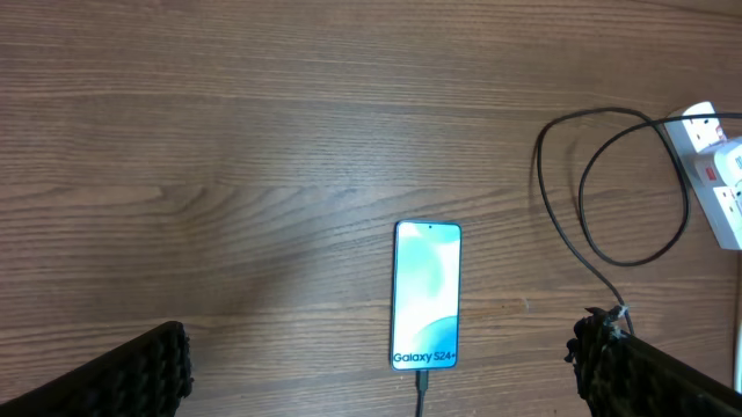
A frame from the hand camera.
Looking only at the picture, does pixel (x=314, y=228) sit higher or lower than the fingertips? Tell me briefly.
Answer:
Pixel (x=314, y=228) is higher in the picture.
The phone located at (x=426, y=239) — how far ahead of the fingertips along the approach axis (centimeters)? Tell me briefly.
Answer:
Approximately 28.1 cm.
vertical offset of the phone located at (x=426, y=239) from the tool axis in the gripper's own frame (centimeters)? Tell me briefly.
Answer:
You'd move 13.6 cm down.
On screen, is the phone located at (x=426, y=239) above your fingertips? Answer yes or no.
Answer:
Yes.
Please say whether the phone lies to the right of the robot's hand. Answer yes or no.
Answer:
Yes
